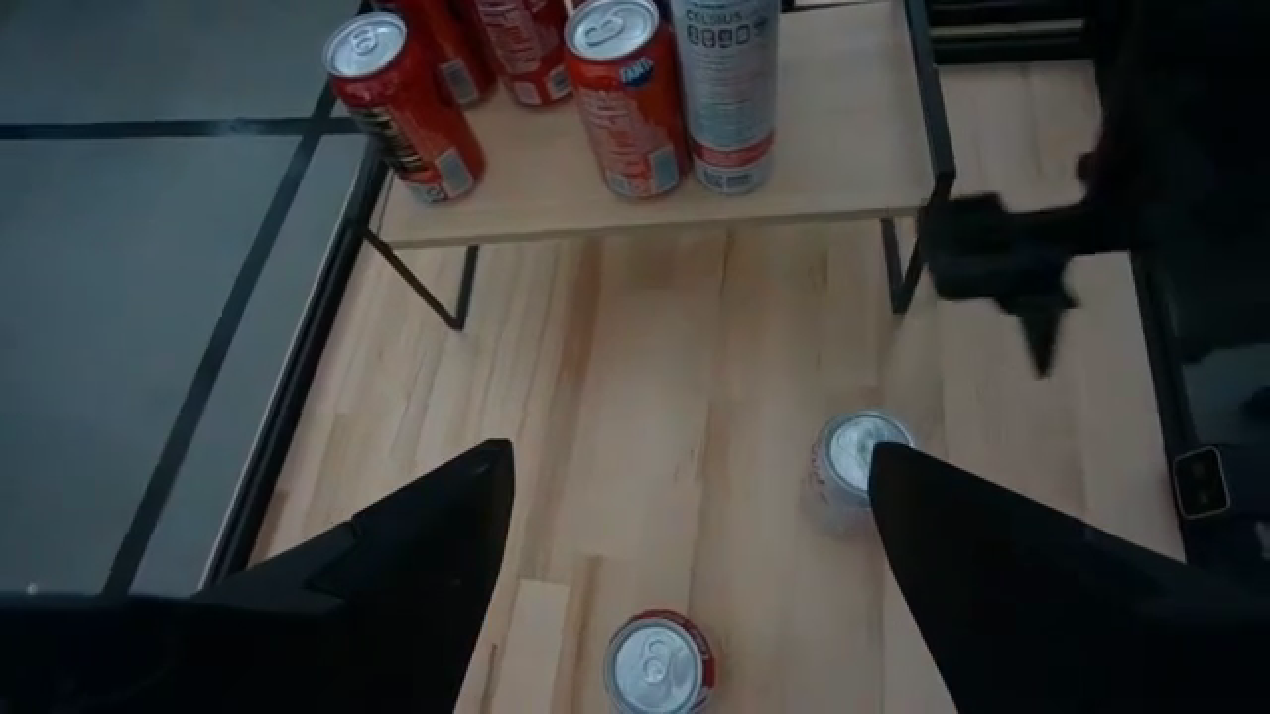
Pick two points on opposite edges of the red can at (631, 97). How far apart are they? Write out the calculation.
Physical size ~ 6.1 cm
Opposite edges: (578, 105), (678, 91)
Size in pixels = sqrt((678 - 578)**2 + (105 - 91)**2) = 101 px
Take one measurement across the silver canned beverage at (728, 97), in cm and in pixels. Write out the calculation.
Physical size ~ 5.3 cm
Opposite edges: (685, 97), (774, 97)
Size in pixels = 774 - 685 = 89 px
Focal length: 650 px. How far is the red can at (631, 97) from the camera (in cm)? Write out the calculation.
Depth = focal length * physical size / size in pixels = 650 * 6.1 / 101 = 39.3 cm
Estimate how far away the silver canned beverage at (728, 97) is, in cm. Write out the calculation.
Depth = focal length * physical size / size in pixels = 650 * 5.3 / 89 = 38.7 cm
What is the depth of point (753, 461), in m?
0.51
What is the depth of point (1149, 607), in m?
0.06
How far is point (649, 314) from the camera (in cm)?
58.4
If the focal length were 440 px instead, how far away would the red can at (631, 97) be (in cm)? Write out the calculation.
Depth = focal length * physical size / size in pixels = 440 * 6.1 / 101 = 26.6 cm
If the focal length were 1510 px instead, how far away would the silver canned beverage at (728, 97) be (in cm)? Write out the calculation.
Depth = focal length * physical size / size in pixels = 1510 * 5.3 / 89 = 89.9 cm
